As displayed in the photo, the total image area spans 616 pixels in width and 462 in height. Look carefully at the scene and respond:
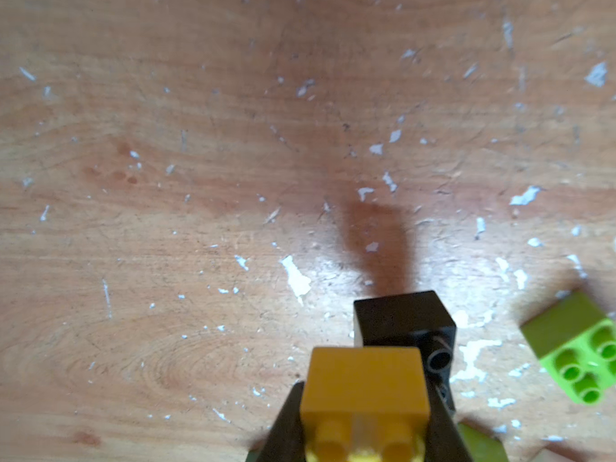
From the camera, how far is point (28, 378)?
0.20 m

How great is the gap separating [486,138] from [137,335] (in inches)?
7.27

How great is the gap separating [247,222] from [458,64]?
99 millimetres

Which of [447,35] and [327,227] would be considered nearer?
[447,35]

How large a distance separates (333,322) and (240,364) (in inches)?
2.22

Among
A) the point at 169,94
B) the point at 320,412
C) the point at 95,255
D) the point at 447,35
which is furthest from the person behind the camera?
the point at 95,255

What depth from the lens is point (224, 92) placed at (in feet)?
0.39

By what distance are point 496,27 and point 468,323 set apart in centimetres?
11.4

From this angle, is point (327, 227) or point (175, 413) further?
point (175, 413)

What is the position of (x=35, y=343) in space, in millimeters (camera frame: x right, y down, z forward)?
(-138, 54, 185)

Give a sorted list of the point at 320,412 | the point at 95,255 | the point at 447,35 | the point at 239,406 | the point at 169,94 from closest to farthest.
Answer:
the point at 320,412 → the point at 447,35 → the point at 169,94 → the point at 95,255 → the point at 239,406

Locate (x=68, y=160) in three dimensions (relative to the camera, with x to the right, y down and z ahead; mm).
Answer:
(-94, -27, 140)

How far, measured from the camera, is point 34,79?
5.11 inches

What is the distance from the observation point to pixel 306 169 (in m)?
0.12

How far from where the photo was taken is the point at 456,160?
0.11 metres

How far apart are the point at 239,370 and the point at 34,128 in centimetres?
13.0

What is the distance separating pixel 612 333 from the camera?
0.330 feet

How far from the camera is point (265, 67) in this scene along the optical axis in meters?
0.11

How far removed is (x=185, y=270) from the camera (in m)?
0.15

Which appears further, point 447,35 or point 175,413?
point 175,413

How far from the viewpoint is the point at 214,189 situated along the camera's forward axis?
0.435ft

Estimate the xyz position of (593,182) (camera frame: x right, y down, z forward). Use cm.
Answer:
(11.1, -1.8, 10.0)

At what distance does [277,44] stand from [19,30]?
9.0 centimetres
